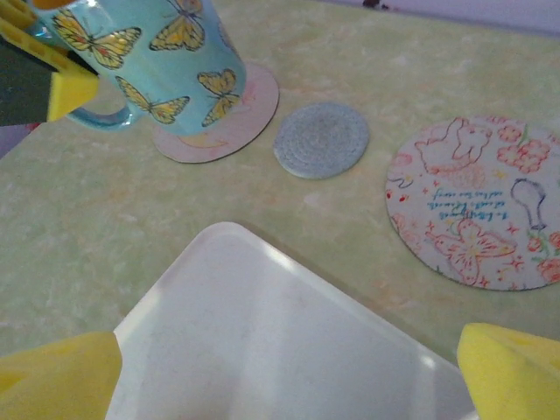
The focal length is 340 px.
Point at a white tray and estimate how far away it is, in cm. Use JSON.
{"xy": [241, 336], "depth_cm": 29.3}
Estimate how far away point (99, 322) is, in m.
0.34
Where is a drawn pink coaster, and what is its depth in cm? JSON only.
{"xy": [473, 184], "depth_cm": 31.2}
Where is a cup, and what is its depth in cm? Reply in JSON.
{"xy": [168, 52], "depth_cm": 19.8}
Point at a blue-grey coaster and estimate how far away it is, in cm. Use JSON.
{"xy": [321, 140], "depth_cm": 37.7}
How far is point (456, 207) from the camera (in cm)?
30.5
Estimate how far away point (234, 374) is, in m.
0.28
